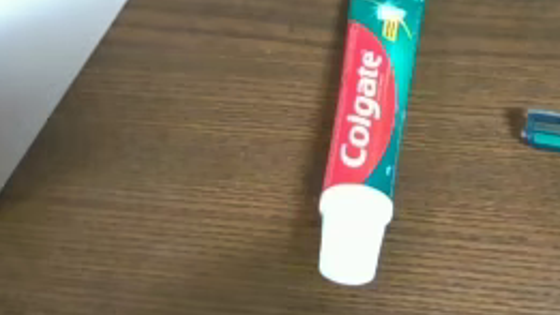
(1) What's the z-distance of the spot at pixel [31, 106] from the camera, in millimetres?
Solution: About 230 mm.
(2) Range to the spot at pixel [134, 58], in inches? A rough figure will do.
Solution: About 10 in.
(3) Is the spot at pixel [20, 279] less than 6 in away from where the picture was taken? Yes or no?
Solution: No.
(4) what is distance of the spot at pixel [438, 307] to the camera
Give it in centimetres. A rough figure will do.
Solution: Close to 20 cm.
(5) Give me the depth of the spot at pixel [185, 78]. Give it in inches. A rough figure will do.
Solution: That's 10 in.
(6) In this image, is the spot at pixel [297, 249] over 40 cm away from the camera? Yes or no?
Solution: No.
